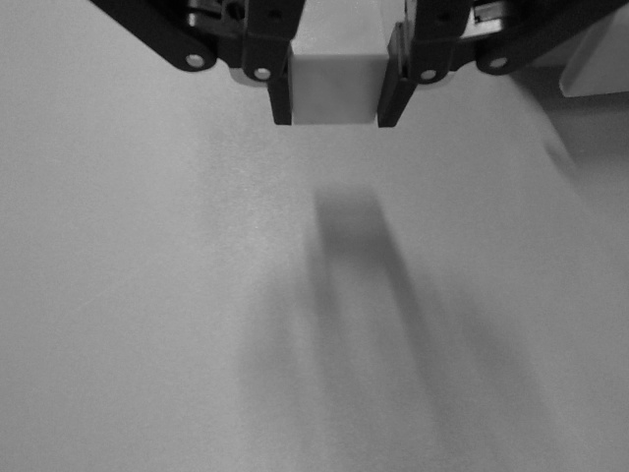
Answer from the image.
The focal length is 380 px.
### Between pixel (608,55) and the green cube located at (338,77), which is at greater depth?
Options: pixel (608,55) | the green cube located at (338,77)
pixel (608,55)

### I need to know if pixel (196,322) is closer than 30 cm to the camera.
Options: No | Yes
Yes

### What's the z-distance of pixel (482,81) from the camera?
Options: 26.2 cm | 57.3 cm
26.2 cm

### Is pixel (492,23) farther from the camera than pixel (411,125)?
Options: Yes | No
No

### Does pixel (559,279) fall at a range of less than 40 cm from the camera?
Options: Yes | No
Yes

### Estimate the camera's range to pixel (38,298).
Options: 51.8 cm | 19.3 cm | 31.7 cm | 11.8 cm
19.3 cm

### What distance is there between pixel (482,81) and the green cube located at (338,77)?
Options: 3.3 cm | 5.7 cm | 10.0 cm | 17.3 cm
17.3 cm

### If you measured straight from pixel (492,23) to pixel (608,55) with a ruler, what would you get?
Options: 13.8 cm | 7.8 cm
13.8 cm

